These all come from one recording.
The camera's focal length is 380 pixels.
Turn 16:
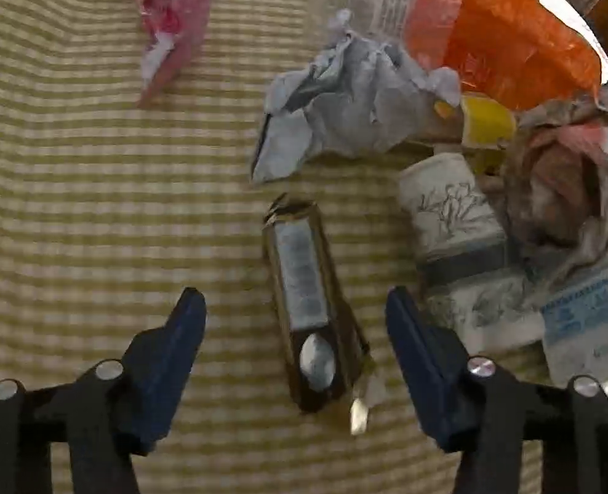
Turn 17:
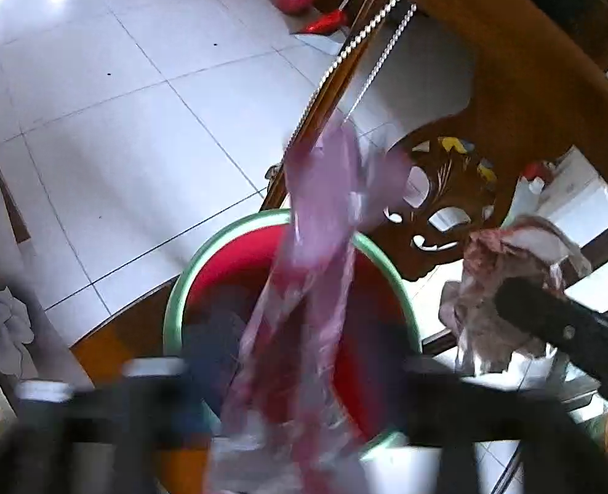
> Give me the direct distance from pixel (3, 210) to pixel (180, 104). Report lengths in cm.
117.2 centimetres
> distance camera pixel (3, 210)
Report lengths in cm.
21.4 centimetres
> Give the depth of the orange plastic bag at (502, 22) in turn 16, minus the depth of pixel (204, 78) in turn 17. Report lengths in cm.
-122.8 centimetres
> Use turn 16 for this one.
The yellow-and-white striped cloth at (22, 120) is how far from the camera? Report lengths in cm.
15.0 centimetres
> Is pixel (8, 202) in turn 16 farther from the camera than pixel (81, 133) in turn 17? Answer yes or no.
no
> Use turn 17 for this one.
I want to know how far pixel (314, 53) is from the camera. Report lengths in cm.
168.8 centimetres
